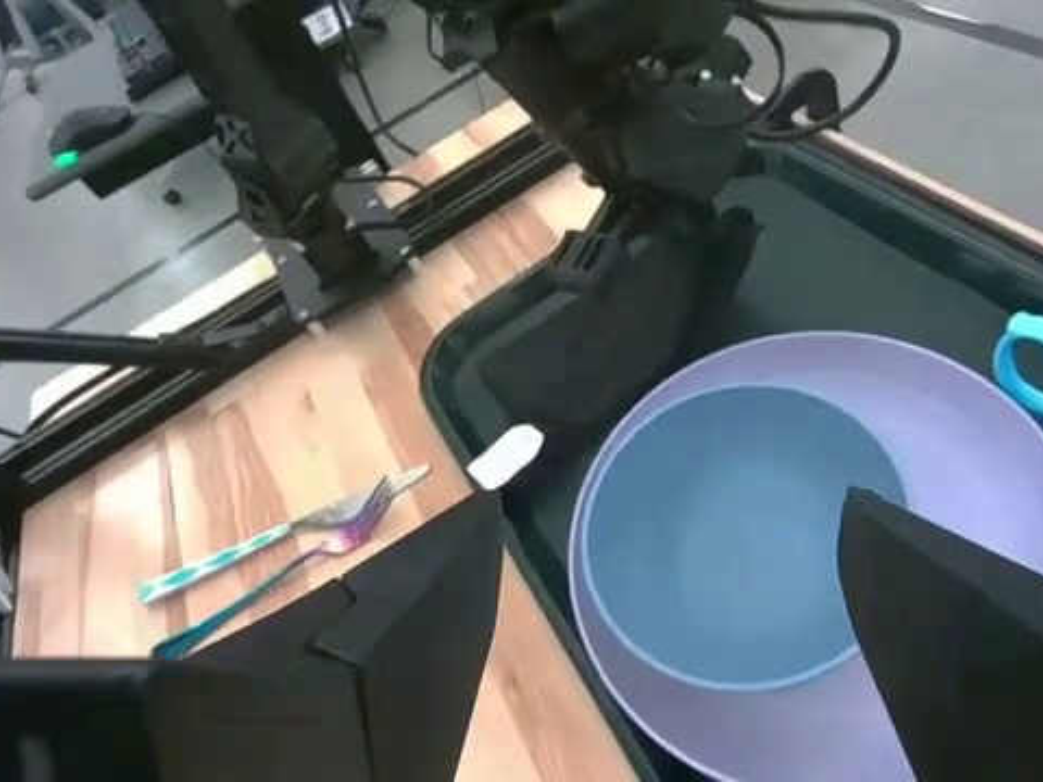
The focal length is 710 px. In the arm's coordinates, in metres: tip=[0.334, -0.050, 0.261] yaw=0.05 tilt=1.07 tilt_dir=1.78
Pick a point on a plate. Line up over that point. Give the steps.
Plate: at (974, 461)
Where the gripper would land: below the picture
Error right in the picture ≈ 0.116 m
Error up in the picture ≈ 0.153 m
Picture right, in the arm's axes = (cos(yaw), sin(yaw)) = (cos(0.05), sin(0.05)) = (0.999, 0.050)
Picture up, in the arm's axes = (-sin(yaw), cos(yaw)) = (-0.050, 0.999)
Move = error right × picture right + error up × picture up = 0.116 × (0.999, 0.050) + 0.153 × (-0.050, 0.999) = (0.108, 0.159) m
Goal = tip + move = (0.334, -0.050) + (0.108, 0.159) = (0.442, 0.109) m
Length of the move = √(0.108² + 0.159²) = 0.192 m
Lined up before the move (within 0.02 m)? 0.192 ≥ 0.02, so no
